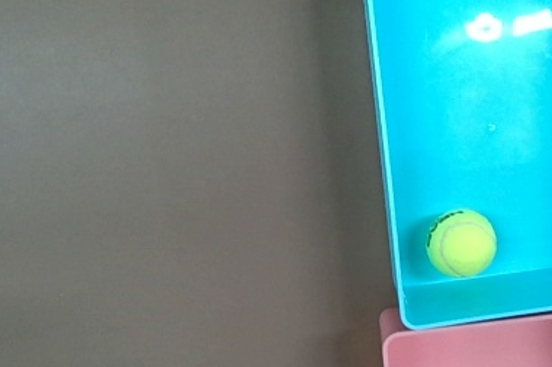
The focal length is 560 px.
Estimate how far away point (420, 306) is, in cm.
52.0
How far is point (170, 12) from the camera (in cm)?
51.5
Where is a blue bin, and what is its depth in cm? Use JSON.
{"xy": [522, 28], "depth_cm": 53.4}
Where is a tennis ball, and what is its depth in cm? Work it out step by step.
Position in the image: (461, 238)
Endpoints: (427, 242), (496, 242)
Size in pixels = 496 − 427 = 69 px
Physical size ≈ 6.3 cm
Distance from the camera = focal length × physical size ÷ size in pixels = 560 × 6.3 ÷ 69 = 51.1 cm
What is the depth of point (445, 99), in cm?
54.6
